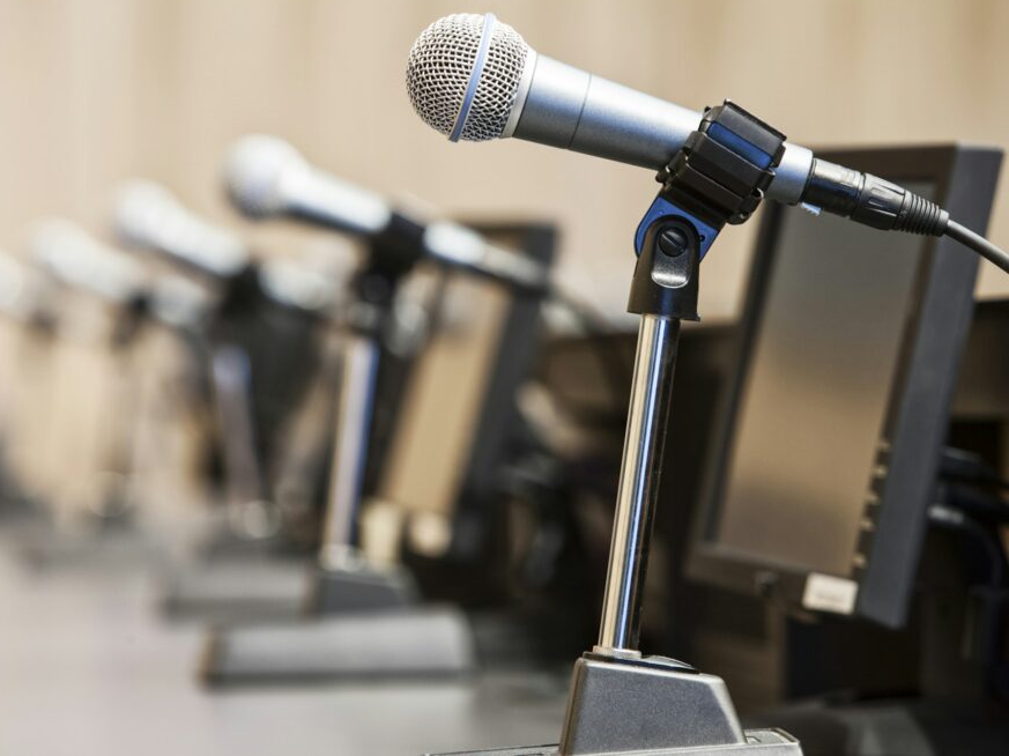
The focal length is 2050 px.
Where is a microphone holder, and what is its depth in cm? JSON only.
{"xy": [661, 302], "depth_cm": 79.8}
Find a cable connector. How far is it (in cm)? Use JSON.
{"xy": [872, 201], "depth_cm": 80.7}
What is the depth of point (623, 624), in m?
0.803
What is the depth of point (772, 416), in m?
1.051
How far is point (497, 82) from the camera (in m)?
0.766
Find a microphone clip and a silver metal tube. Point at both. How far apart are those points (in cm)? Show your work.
Microphone clip: pixel (716, 173), depth ≈ 78.2 cm
Silver metal tube: pixel (637, 482), depth ≈ 80.8 cm
Difference across the image ≈ 12.3 cm
Depth difference = 80.8 − 78.2 = 2.6 cm
Straight-line distance = √(difference across the image² + depth difference²) = √(12.3² + 2.6²) = 12.6 cm
